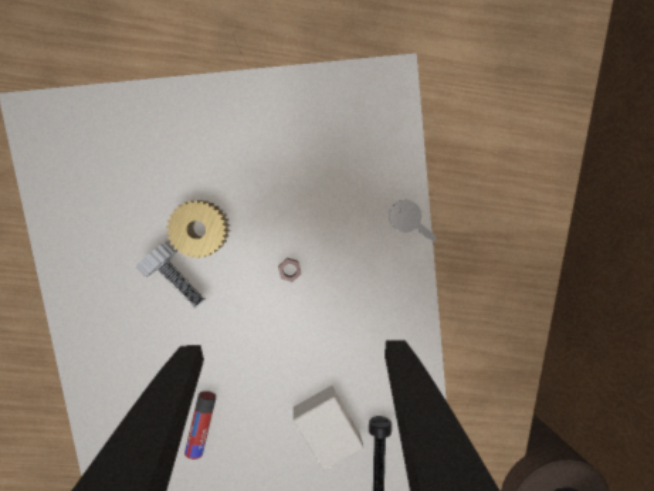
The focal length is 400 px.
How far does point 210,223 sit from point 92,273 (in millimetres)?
102

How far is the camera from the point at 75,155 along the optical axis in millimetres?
292

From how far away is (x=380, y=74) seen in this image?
303 mm

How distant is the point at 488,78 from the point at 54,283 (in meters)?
0.363

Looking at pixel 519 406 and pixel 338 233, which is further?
pixel 519 406

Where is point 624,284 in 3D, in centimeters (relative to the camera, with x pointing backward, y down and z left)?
(-61.2, 5.9, -45.3)

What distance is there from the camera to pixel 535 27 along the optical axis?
1.016 ft

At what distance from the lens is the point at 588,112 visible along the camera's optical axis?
0.321 metres

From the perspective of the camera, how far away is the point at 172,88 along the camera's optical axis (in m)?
0.292

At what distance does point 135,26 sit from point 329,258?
0.217 metres

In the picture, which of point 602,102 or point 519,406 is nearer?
point 519,406

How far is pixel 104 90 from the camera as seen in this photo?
0.289 metres

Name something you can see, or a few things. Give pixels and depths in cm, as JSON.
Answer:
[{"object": "block", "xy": [327, 427], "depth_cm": 31.1}, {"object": "battery", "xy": [200, 425], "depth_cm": 30.9}, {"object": "nut", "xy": [290, 277], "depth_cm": 30.7}, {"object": "bolt", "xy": [166, 268], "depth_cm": 28.8}, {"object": "gear", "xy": [187, 233], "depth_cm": 28.7}, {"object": "key", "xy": [409, 219], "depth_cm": 31.5}]

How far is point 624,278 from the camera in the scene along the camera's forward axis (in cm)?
61.3

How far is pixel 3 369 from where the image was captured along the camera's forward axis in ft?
1.007

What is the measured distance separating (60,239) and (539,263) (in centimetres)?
37.4

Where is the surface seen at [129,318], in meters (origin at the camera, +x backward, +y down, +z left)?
(-0.309, 0.056, 0.151)
